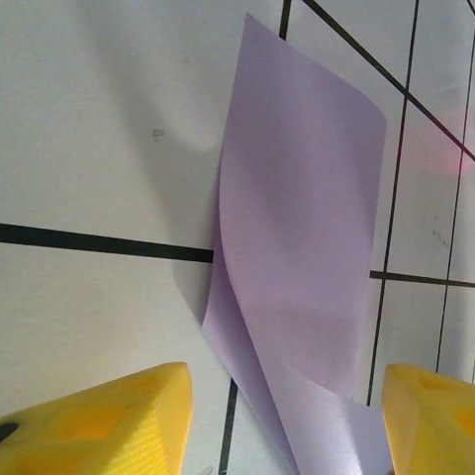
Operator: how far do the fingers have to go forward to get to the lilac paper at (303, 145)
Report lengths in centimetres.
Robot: 8.4
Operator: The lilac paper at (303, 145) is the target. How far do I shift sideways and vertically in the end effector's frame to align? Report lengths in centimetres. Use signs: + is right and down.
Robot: (0.7, -3.7)
